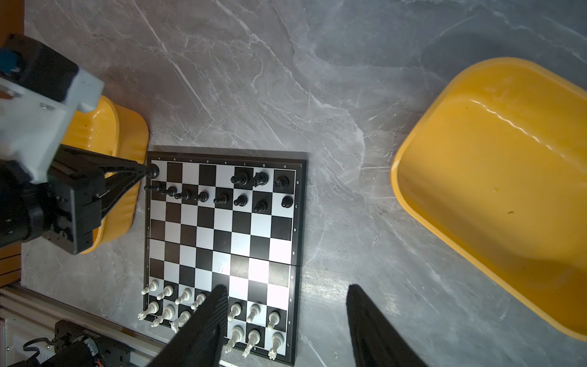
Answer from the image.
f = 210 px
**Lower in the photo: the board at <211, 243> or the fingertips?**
In the photo, the fingertips appear lower than the board at <211, 243>.

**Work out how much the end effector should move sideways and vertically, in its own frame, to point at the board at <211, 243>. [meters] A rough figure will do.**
The gripper should go 0.12 meters to the left and 0.15 meters down.

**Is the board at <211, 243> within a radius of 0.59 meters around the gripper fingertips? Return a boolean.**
true

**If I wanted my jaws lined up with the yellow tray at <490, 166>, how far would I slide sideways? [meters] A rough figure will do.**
Just about 0.24 meters to the right.

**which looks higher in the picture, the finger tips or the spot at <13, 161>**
In the picture, the spot at <13, 161> appears higher than the finger tips.

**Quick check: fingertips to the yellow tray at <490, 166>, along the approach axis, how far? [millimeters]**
160 millimeters.

